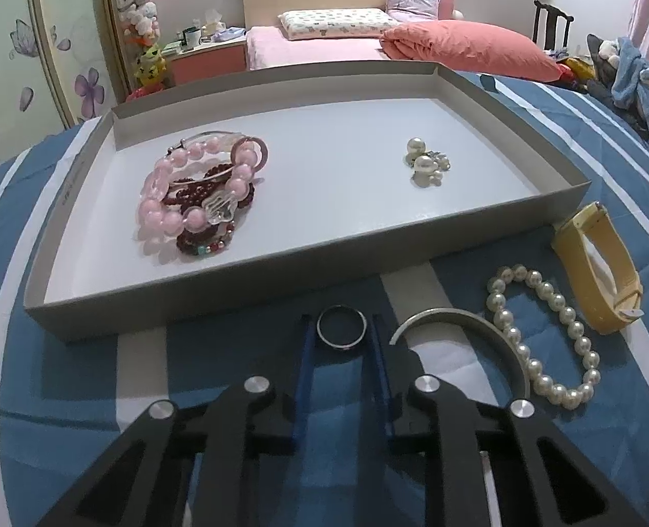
<question>How far into the scene is the point at (567, 205), counting from the camera (centimeters)? No need to be exact. Don't use digits.</question>
<answer>fifteen centimetres</answer>
<question>Estimate the camera's range to the point at (143, 92). In centimeters, please. No need to be exact. Don't use digits.</question>
<answer>one hundred forty-four centimetres</answer>
<question>I want to know how far the point at (479, 258) is from the camera. In centimeters, please. No need to be exact. Don't use digits.</question>
<answer>fifteen centimetres</answer>
<question>I want to know how far the point at (480, 140) is from the camera. In centimeters, please. No need to be exact. Don't use digits.</question>
<answer>twenty-two centimetres</answer>
<question>What is the true 3D distance from the point at (143, 92) to the point at (567, 205) (centimeters)? No need to be exact. Don't use digits.</question>
<answer>two hundred three centimetres</answer>
<question>Looking at this photo, what's the depth of the point at (392, 462) (centimeters)? No need to be exact. Don't use digits.</question>
<answer>ten centimetres</answer>
